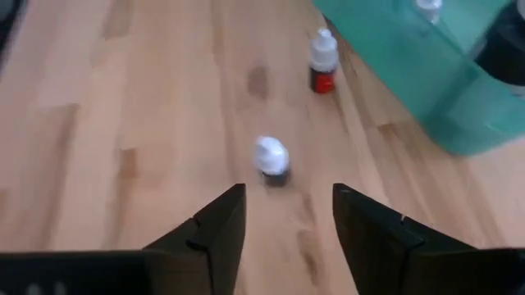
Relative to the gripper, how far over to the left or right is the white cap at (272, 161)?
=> Left 0.8 cm
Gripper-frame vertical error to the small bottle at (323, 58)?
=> Up 5.0 cm
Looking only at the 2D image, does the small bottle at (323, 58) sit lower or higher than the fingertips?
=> Higher
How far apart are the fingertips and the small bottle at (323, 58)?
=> About 10.0 cm
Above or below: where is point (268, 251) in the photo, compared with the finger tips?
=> Below
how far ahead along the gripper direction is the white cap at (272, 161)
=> About 3.4 cm
